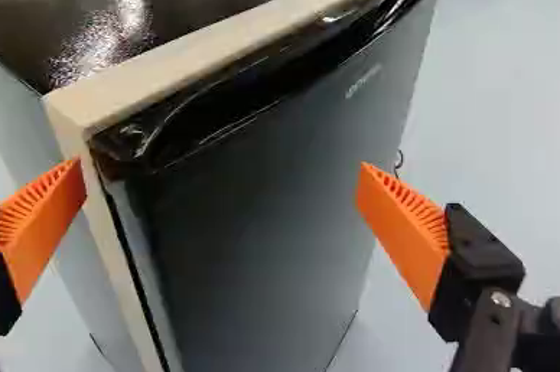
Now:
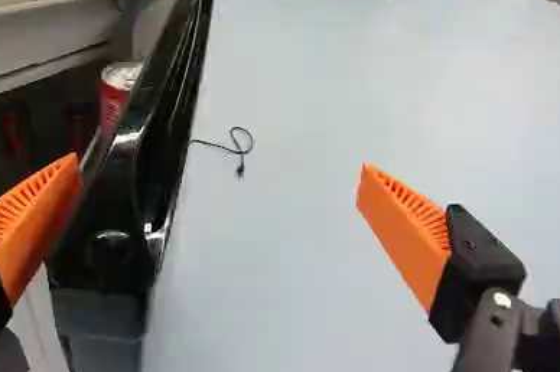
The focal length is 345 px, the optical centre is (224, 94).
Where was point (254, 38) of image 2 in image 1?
hidden
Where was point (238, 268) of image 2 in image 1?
hidden
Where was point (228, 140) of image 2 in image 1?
hidden
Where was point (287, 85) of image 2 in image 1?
[423, 88]
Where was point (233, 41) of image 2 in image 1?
hidden
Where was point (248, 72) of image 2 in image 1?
hidden
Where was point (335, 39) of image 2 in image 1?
[462, 29]
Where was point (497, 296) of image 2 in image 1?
on the gripper
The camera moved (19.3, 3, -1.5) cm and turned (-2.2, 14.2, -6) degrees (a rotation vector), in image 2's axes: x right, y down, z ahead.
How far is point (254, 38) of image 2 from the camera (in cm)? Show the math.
Match in image 1: hidden, so can't triangulate
Depth ≈ 248.0 cm
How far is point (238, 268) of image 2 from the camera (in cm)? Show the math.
Match in image 1: hidden, so can't triangulate
Depth ≈ 95.8 cm
